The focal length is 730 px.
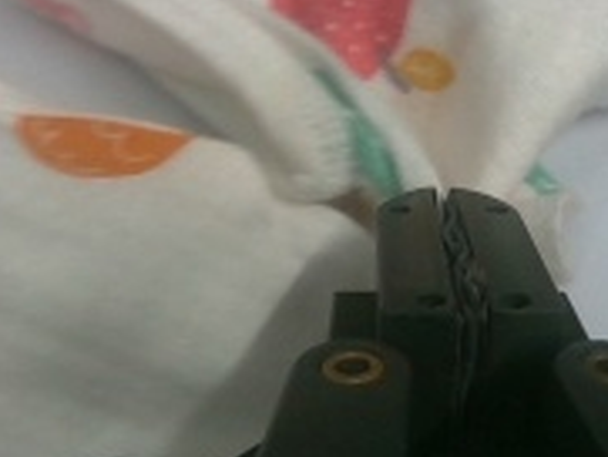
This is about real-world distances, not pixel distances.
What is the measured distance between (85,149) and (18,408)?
1.29 inches

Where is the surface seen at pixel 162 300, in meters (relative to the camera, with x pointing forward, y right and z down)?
(0.092, -0.017, 0.009)

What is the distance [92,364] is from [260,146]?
1.41 inches

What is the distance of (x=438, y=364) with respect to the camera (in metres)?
0.075

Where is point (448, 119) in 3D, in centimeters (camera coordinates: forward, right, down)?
(11.1, 2.2, -1.7)

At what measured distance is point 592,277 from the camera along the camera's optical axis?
12.3 cm

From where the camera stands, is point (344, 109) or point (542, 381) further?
point (344, 109)

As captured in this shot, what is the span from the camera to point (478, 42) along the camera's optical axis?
112 mm

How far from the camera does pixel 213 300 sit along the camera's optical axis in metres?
0.093

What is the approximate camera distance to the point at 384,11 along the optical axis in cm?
13.0

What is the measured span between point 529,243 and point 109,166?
0.054m

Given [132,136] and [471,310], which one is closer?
[471,310]

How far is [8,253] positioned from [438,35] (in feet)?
0.235

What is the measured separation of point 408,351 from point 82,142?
0.168 ft

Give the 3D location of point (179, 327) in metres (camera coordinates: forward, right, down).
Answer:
(0.092, -0.015, 0.012)

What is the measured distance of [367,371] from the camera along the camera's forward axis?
0.071 meters

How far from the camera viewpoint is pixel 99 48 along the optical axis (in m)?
0.118

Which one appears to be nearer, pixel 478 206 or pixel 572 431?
pixel 572 431

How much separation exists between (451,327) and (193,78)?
0.172 feet

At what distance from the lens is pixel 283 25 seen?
0.354 ft

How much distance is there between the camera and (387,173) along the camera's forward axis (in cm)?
10.1
